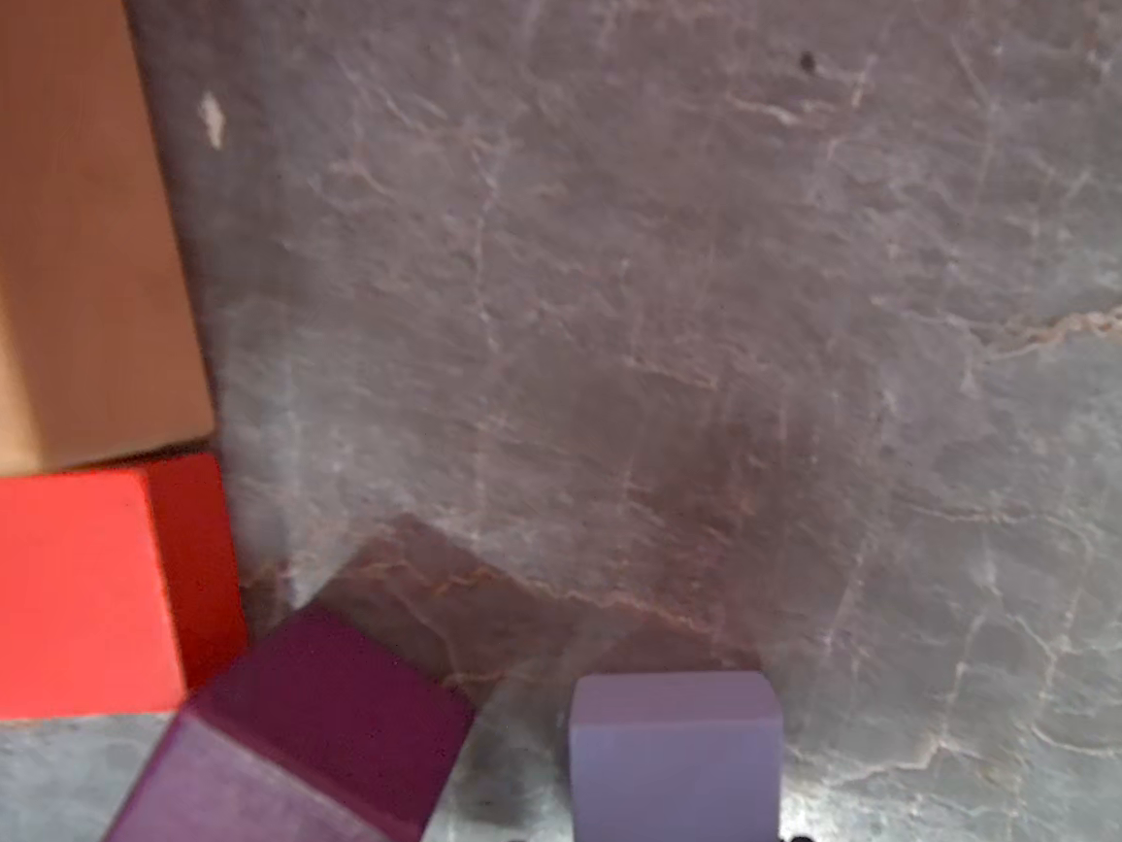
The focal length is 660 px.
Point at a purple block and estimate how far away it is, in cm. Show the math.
Pixel: (674, 739)
Endpoints: (571, 802), (778, 799)
Span in pixels = √((778 − 571)² + (802 − 799)²) = 207 px
Actual span ≈ 2.8 cm
Distance from the camera = focal length × actual span / span in pixels = 660 × 2.8 / 207 = 8.9 cm
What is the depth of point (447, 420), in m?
0.09
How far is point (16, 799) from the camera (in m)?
0.10
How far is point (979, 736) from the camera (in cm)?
10.5
